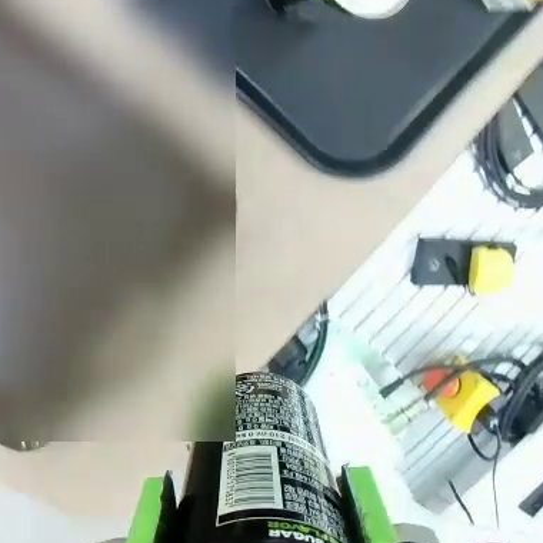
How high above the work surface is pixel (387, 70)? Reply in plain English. Measured up from the work surface, pixel (387, 70) is at 0.0 inches.
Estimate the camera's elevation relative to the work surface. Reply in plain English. The lens's height over the work surface is 14.4 inches.
